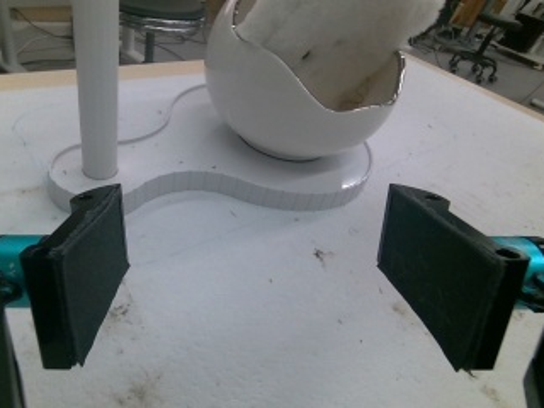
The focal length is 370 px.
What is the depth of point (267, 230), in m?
0.231
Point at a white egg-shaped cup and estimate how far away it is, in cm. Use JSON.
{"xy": [298, 102], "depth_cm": 21.2}
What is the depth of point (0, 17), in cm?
144.9
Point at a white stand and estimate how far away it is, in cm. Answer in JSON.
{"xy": [218, 182], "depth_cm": 24.6}
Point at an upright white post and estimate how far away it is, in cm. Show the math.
Pixel: (97, 84)
Opposite edges: (79, 90), (118, 90)
Apparent span = 118 − 79 = 39 px
Actual span ≈ 1.9 cm
Depth = focal length × actual span / apparent span = 370 × 1.9 / 39 = 18.0 cm
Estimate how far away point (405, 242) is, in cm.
9.6
